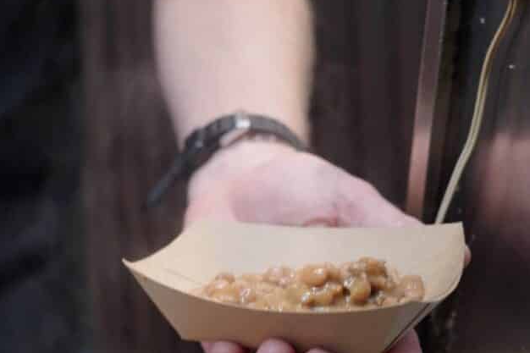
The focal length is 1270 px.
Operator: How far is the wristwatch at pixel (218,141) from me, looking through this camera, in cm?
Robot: 61.8 cm.
